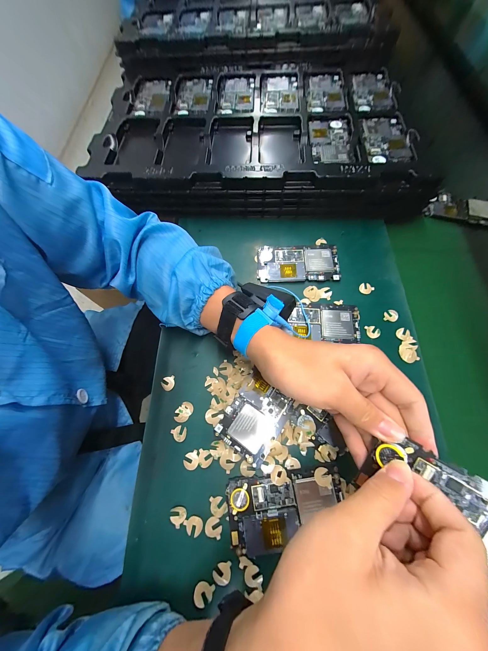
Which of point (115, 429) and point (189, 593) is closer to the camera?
point (189, 593)

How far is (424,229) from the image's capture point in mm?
379

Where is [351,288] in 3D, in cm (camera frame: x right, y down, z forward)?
(16.4, -5.6, 32.6)

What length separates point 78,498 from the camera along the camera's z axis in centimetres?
33.6

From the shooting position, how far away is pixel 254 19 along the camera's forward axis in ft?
1.438

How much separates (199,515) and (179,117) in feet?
2.014

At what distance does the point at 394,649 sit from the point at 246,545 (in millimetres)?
159

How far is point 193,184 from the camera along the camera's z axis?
0.340 m

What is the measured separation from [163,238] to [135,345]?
0.811ft

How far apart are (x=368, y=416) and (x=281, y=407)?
0.110m

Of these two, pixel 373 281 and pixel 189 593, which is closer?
pixel 189 593

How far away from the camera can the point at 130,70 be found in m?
0.448

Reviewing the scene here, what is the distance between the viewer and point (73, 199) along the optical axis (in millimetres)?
219

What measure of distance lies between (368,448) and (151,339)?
407 mm

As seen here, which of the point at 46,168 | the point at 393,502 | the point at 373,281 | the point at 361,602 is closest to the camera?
the point at 361,602

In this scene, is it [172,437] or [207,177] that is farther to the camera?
[207,177]

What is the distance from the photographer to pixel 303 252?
0.346 m

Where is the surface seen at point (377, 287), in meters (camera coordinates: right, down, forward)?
(0.203, -0.058, 0.326)

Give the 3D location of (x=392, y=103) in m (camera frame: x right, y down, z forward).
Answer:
(0.269, -0.403, 0.389)

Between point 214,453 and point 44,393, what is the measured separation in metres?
0.187

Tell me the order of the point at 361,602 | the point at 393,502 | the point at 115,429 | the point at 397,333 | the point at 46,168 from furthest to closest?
1. the point at 115,429
2. the point at 397,333
3. the point at 46,168
4. the point at 393,502
5. the point at 361,602

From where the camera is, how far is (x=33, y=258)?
214 mm

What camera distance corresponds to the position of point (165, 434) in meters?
0.261
